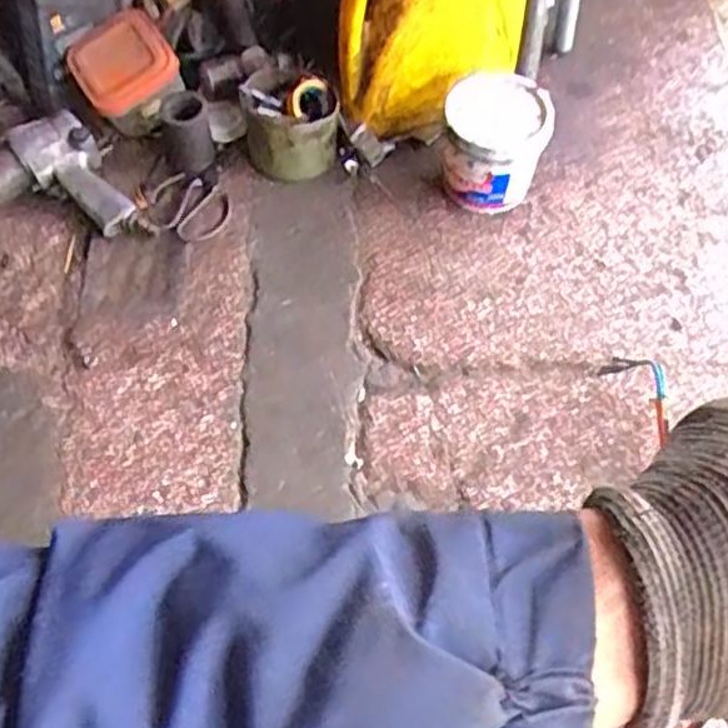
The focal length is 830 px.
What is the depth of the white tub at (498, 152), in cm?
99.6
